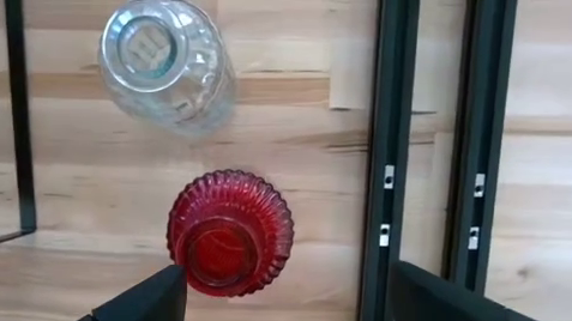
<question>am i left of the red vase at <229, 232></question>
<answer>nope</answer>
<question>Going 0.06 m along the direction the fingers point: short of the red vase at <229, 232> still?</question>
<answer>nope</answer>
